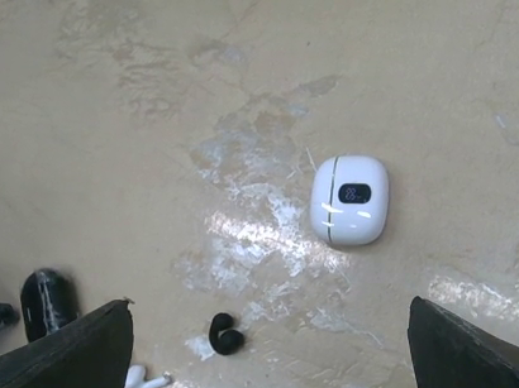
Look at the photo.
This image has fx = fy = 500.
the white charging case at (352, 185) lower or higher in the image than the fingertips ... higher
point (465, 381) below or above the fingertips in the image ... below
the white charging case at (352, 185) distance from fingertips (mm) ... 153
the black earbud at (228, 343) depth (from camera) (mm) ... 305
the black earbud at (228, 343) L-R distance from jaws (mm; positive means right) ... -26
